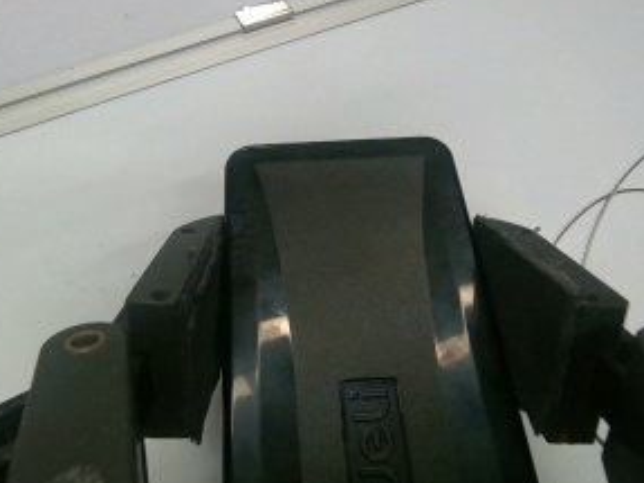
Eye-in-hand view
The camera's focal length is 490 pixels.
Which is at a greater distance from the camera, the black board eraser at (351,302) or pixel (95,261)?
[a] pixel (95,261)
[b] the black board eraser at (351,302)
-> [a] pixel (95,261)
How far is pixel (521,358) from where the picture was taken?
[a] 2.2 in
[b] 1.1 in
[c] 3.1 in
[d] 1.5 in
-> [c] 3.1 in
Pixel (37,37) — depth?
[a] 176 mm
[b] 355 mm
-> [a] 176 mm
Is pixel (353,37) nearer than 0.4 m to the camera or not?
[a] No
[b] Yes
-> [b] Yes
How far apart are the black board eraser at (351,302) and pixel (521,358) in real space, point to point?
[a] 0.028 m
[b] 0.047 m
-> [a] 0.028 m
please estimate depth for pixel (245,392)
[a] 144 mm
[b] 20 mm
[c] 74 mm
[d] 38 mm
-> [c] 74 mm
